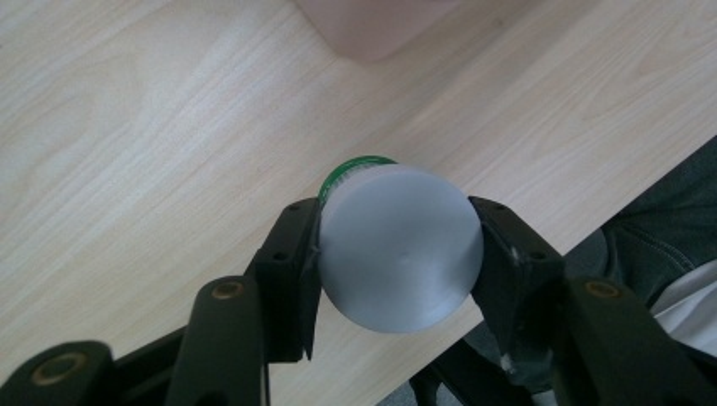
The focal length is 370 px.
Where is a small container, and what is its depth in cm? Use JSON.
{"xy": [399, 232], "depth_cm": 8.7}
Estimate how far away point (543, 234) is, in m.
0.24
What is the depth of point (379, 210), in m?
0.09
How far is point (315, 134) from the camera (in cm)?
20.6
